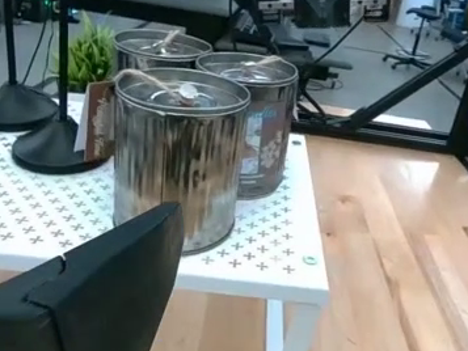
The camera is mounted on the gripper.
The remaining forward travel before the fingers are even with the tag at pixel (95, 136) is 5.7 inches.
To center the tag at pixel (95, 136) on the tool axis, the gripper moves 5.1 inches to the left and 1.2 inches down.
